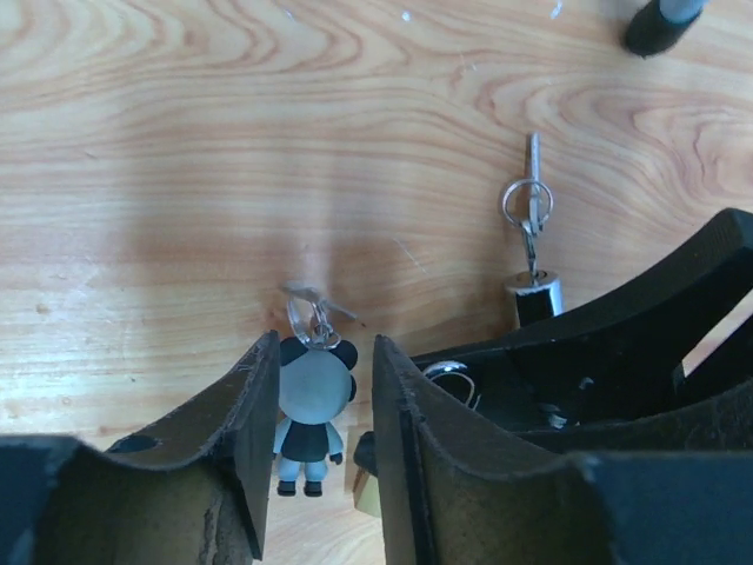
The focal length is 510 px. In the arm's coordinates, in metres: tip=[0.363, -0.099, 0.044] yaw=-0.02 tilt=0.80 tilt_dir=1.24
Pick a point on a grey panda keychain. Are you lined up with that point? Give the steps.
Grey panda keychain: at (317, 352)
Where the gripper would land if it went straight down: (299, 324)
Error right in the image ≈ 0.004 m
Error up in the image ≈ -0.008 m
Image right, in the arm's axes = (cos(yaw), sin(yaw)) = (cos(-0.02), sin(-0.02)) = (1.000, -0.020)
Image up, in the arm's axes = (-sin(yaw), cos(yaw)) = (0.020, 1.000)
Move = error right * image right + error up * image up = 0.004 * (1.000, -0.020) + (-0.008) * (0.020, 1.000) = (0.004, -0.008) m
New position = tip + move = (0.363, -0.099) + (0.004, -0.008) = (0.367, -0.107) m
Distance to move = sqrt(0.004^2 + (-0.008)^2) = 0.009 m
Lined up (within 0.02 m)? 0.009 < 0.02, so yes
